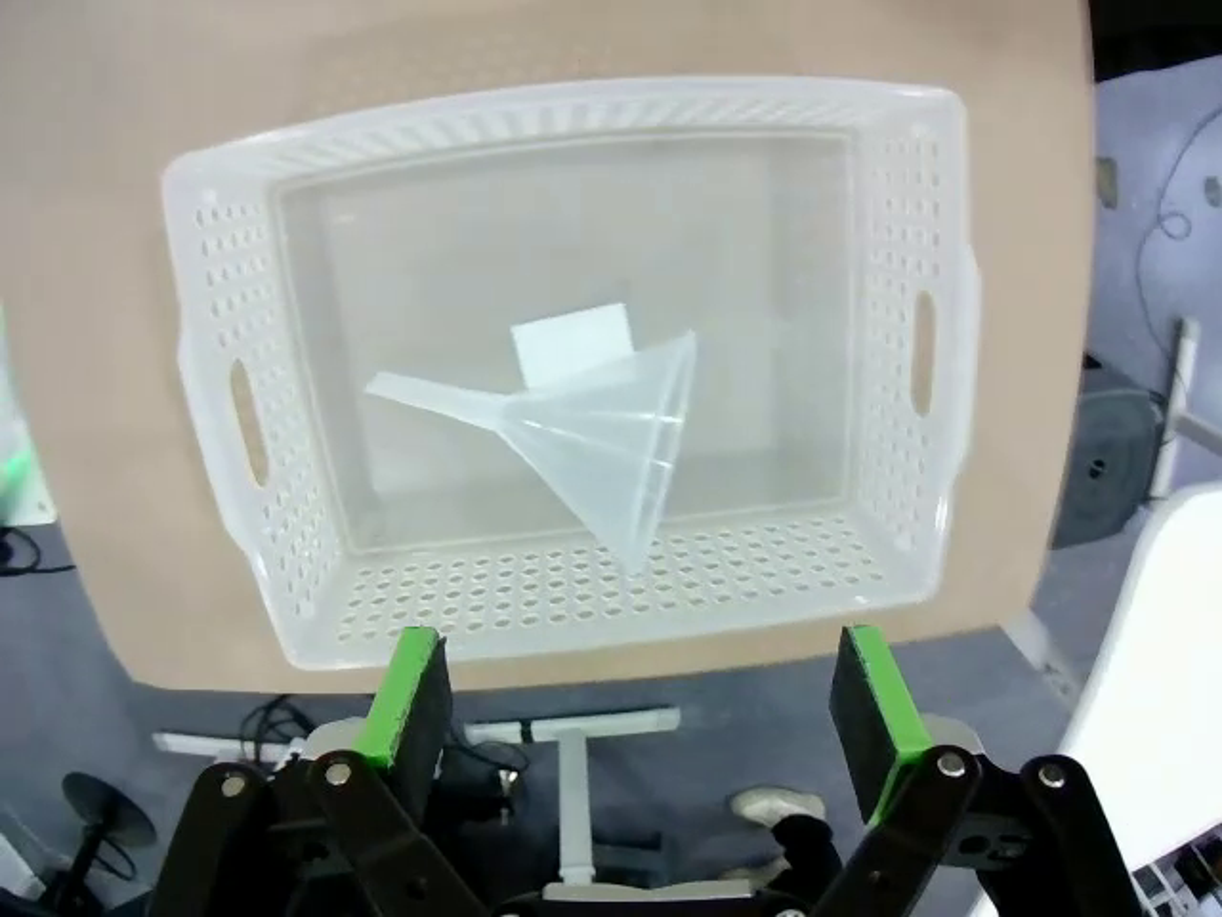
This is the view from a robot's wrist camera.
range to the white perforated basket at (898, 344): 278 mm.
estimated width of the small white label at (575, 344): 27 mm.
spatial distance the white perforated basket at (898, 344) to the small white label at (575, 344): 141 mm.
physical length of the small white label at (575, 344): 50 mm.
